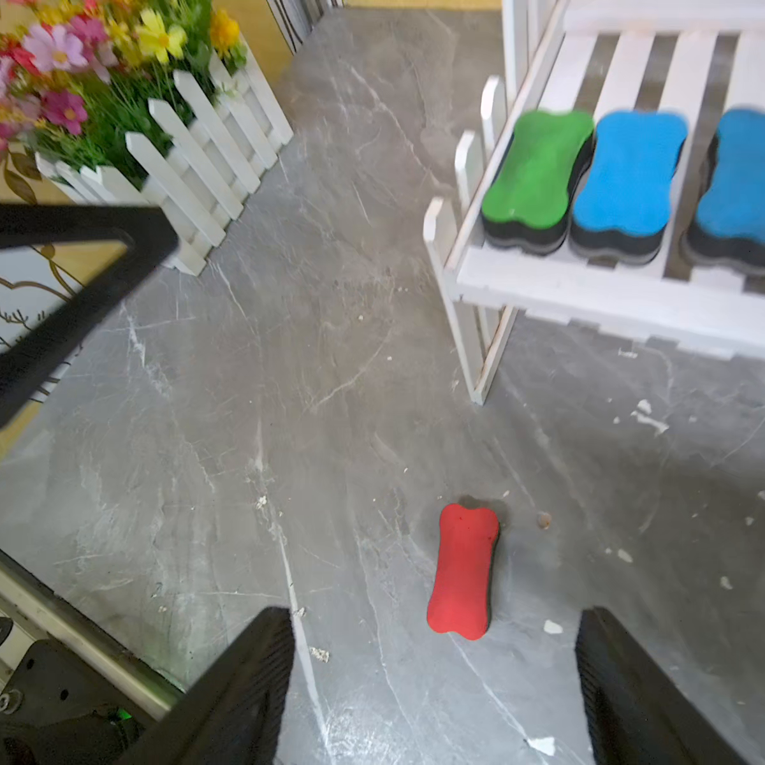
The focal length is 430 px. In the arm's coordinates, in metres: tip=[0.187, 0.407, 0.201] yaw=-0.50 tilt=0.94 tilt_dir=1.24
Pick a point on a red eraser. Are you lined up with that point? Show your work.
Red eraser: at (458, 612)
Going straight down, the gripper lands at: (497, 620)
Offset right in the picture: about -0.021 m
Offset up in the picture: about 0.003 m
Picture right, in the arm's axes = (cos(yaw), sin(yaw)) = (cos(-0.50), sin(-0.50)) = (0.878, -0.479)
Picture up, in the arm's axes = (-sin(yaw), cos(yaw)) = (0.479, 0.878)
Move = offset right * picture right + offset up * picture up = -0.021 * (0.878, -0.479) + 0.003 * (0.479, 0.878) = (-0.017, 0.013) m
Target = tip + move = (0.187, 0.407) + (-0.017, 0.013) = (0.170, 0.420) m
Distance to move = sqrt((-0.017)^2 + 0.013^2) = 0.021 m
Lined up (within 0.02 m)? 0.021 >= 0.02, so no
